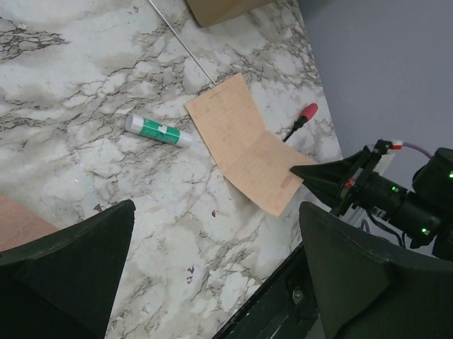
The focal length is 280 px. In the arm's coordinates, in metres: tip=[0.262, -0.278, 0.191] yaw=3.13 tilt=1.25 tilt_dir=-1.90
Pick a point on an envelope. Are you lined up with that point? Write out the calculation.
Envelope: pixel (18, 222)
Spot straight below the gripper: (97, 223)
Gap right in the picture: about -0.065 m
Gap up in the picture: about -0.003 m
Picture right, in the arm's axes = (cos(yaw), sin(yaw)) = (cos(3.13), sin(3.13)) = (-1.000, 0.012)
Picture up, in the arm's axes = (-sin(yaw), cos(yaw)) = (-0.012, -1.000)
Move = gap right * picture right + gap up * picture up = -0.065 * (-1.000, 0.012) + (-0.003) * (-0.012, -1.000) = (0.065, 0.002) m
New position = tip + move = (0.262, -0.278) + (0.065, 0.002) = (0.327, -0.276) m
Length of the move = sqrt(0.065^2 + 0.002^2) = 0.065 m
Lined up (within 0.02 m)? 0.065 >= 0.02, so no
